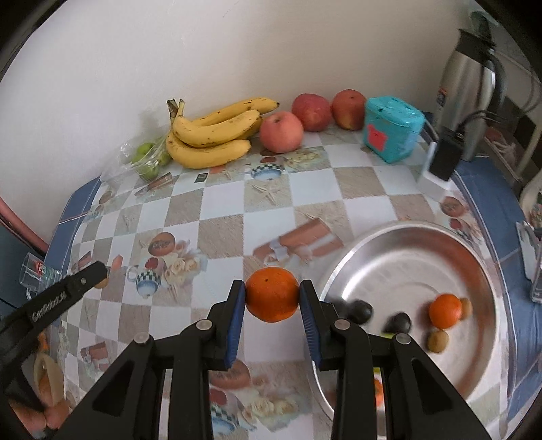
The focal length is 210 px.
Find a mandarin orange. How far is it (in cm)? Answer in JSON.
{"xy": [272, 293], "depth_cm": 11.1}
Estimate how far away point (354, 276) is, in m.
0.20
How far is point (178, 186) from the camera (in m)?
0.34
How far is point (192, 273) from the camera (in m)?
0.25
